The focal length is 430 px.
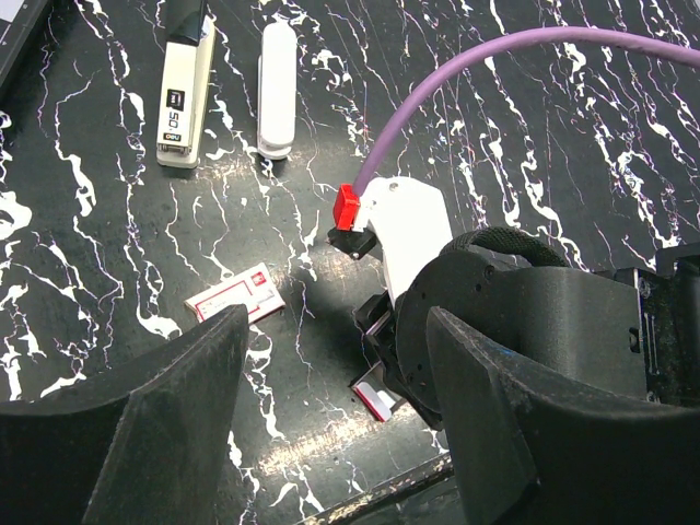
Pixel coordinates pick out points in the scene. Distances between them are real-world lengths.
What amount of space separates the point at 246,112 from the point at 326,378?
0.246 meters

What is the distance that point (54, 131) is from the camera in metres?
0.340

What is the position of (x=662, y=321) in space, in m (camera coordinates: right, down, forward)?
(0.111, 0.019, 0.146)

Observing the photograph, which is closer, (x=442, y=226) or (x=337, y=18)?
(x=442, y=226)

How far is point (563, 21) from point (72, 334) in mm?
626

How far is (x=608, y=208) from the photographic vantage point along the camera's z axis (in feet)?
1.553

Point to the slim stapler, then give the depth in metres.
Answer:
[184, 98], 0.331 metres

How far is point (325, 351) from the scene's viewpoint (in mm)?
357

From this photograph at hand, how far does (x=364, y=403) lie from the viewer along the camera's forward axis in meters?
0.353

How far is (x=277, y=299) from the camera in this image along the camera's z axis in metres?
0.344

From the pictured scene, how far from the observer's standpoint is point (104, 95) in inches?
14.06

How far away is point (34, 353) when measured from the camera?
30.3 centimetres

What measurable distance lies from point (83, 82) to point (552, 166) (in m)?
0.463

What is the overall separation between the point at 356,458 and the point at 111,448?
309 millimetres

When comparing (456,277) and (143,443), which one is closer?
(143,443)

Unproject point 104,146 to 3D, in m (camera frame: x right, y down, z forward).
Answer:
(-0.195, -0.098, 0.348)

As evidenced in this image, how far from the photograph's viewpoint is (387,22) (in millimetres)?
451

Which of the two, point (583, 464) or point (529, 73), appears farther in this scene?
point (529, 73)
